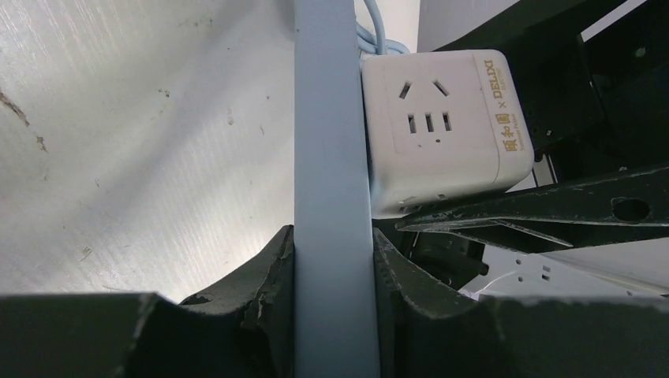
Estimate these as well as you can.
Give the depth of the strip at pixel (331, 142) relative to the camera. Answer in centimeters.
12.8 centimeters
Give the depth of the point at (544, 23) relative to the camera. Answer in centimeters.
14.2 centimeters
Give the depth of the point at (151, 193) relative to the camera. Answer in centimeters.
16.7 centimeters
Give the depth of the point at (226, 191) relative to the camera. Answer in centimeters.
22.5 centimeters
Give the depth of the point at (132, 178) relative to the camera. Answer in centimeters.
15.5 centimeters
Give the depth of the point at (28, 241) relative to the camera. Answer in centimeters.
12.0 centimeters
